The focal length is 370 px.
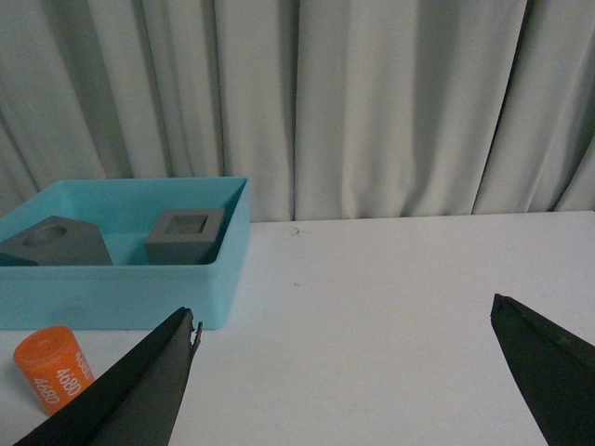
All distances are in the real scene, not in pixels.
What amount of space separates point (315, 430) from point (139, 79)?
498mm

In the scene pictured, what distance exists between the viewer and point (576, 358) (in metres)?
0.07

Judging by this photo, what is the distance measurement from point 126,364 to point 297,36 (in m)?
0.53

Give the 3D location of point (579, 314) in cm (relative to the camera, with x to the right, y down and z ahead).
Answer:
(35.3, 10.9, 46.0)

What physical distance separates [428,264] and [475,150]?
20.4 centimetres

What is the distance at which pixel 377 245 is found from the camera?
0.60 meters

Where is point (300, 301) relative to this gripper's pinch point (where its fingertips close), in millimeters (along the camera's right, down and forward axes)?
(-4, 77, 395)

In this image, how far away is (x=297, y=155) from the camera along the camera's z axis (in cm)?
60.1

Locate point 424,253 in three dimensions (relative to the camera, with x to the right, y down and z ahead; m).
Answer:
(0.198, 0.040, 0.580)

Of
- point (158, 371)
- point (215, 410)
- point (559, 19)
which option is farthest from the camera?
point (559, 19)

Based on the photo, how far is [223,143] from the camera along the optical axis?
23.01 inches

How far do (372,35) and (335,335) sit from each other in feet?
1.31

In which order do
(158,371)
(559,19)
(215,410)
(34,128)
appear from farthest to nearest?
(34,128) > (559,19) > (215,410) > (158,371)

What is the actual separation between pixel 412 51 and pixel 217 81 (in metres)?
0.28

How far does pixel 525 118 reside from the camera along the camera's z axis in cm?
55.6

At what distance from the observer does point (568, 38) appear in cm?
48.9

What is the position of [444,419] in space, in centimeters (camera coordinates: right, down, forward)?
(14.0, 18.3, 35.0)

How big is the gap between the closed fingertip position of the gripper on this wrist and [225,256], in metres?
0.34

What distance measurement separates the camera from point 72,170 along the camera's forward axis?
59.7 centimetres

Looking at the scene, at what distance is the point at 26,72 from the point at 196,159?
0.25 meters

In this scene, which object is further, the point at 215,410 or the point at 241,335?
the point at 241,335

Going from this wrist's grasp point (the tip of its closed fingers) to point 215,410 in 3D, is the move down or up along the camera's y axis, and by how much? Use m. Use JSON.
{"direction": "down", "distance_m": 0.158}

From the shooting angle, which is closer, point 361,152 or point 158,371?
point 158,371

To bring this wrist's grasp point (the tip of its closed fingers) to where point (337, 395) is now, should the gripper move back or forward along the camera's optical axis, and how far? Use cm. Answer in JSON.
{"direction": "forward", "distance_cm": 27.4}

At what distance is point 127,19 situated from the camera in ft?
1.56

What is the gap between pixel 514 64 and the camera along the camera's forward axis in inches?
20.64

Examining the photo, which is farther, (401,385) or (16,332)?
(16,332)
